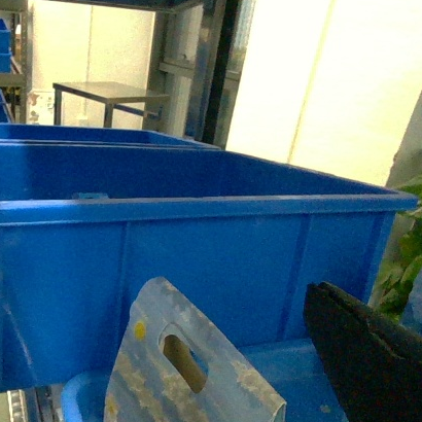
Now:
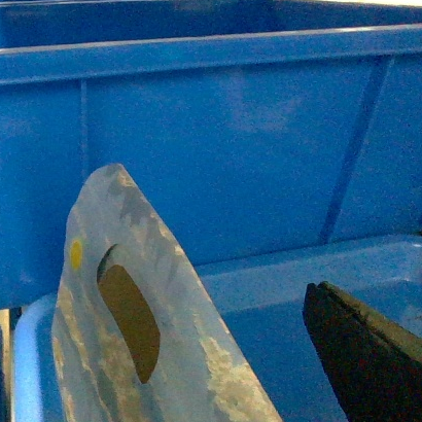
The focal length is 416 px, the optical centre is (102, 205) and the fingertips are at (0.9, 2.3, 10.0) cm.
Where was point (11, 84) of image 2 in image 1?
[86, 222]
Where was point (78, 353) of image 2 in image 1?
[136, 397]
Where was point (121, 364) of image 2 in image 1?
[180, 389]
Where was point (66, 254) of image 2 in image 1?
[129, 331]
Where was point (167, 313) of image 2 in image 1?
[210, 353]
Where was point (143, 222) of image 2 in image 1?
[187, 310]
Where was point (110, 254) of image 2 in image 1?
[166, 328]
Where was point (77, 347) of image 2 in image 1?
[135, 393]
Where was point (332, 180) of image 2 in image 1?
[282, 294]
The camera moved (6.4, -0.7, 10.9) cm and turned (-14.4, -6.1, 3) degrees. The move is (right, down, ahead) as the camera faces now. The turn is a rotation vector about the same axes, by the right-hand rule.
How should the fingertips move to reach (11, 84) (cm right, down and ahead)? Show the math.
In image 1: (86, 222)
Lens distortion: small
With the camera's turn undone = (86, 222) rotated by (14.4, 6.1, -3) degrees = (129, 116)
Shift in x = 129 − 11 = 118 px
Pixels from centre = 129 − 102 = 27 px
Depth = (focal length × move right − pixels from centre × move ahead) ÷ shift = (416 × 6.4 − 27 × 10.9) ÷ 118 = (2662.4 − 294.3) ÷ 118 = 2368.1 ÷ 118 = 20.1 cm
Right of the camera = (x − centre x) × depth ÷ focal length = (11 − 102) × 20.1 ÷ 416 = -4.4 cm
Down from the camera = (y − centre y) × depth ÷ focal length = (84 − 205) × 20.1 ÷ 416 = -5.8 cm
Offset = (right, down, depth) − fingertips = (-4.4, -5.8, 20.1) − (0.9, 2.3, 10.0) = (-5.3, -8.1, 10.1) cm
Is that point where the fingertips would close? no
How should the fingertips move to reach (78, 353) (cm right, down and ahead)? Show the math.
In image 1: (136, 397)
Lens distortion: small
With the camera's turn undone = (136, 397) rotated by (14.4, 6.1, -3) degrees = (184, 280)
Shift in x = 184 − 78 = 106 px
Pixels from centre = 184 − 102 = 82 px
Depth = (focal length × move right − pixels from centre × move ahead) ÷ shift = (416 × 6.4 − 82 × 10.9) ÷ 106 = (2662.4 − 893.8) ÷ 106 = 1768.6 ÷ 106 = 16.7 cm
Right of the camera = (x − centre x) × depth ÷ focal length = (78 − 102) × 16.7 ÷ 416 = -1.0 cm
Down from the camera = (y − centre y) × depth ÷ focal length = (353 − 205) × 16.7 ÷ 416 = 5.9 cm
Offset = (right, down, depth) − fingertips = (-1.0, 5.9, 16.7) − (0.9, 2.3, 10.0) = (-1.9, 3.6, 6.7) cm
Is that point where the fingertips would close? no
